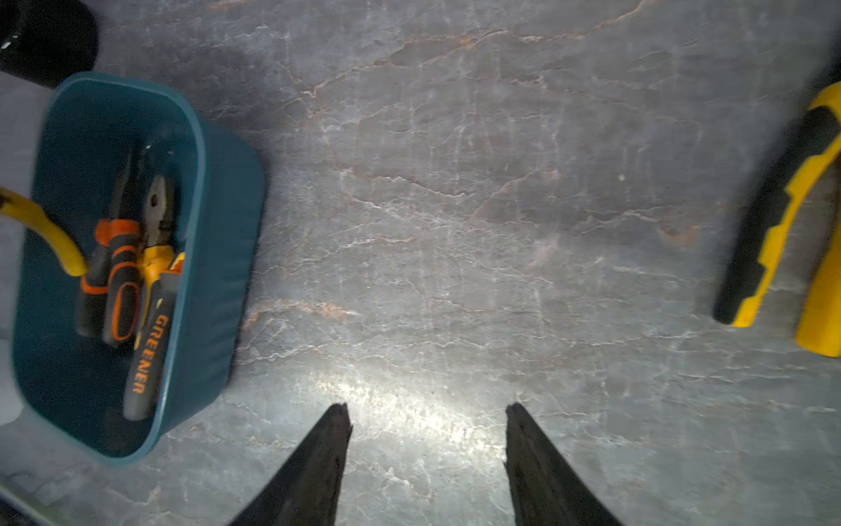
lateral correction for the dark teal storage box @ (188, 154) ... left
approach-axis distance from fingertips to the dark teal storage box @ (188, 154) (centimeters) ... 21
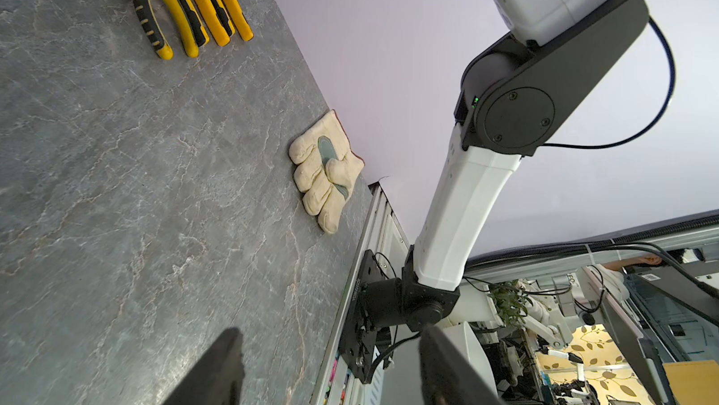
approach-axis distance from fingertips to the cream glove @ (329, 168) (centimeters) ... 38
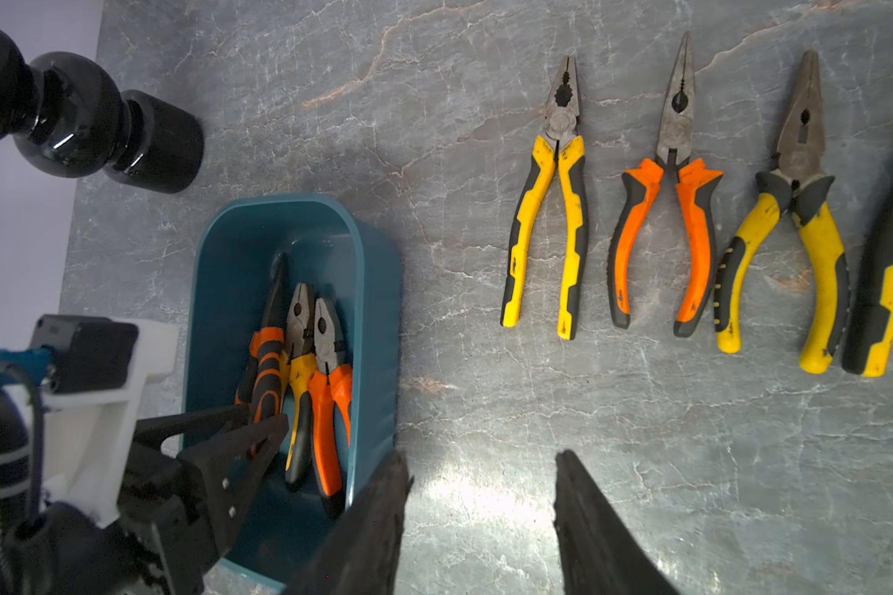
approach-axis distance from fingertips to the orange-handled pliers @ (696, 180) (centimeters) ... 14
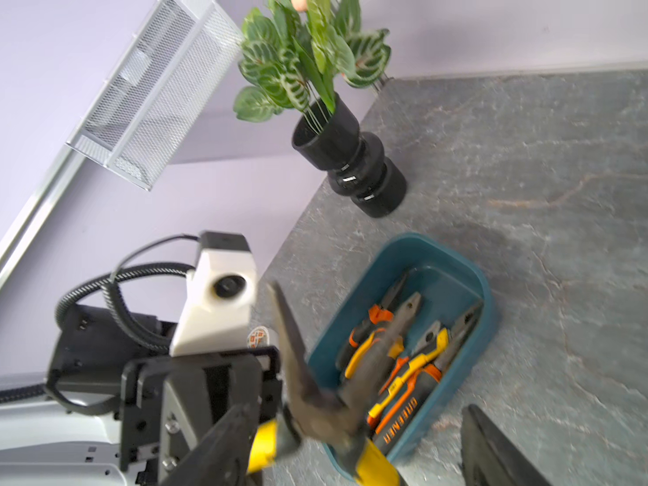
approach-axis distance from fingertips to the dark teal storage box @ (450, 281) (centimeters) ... 26
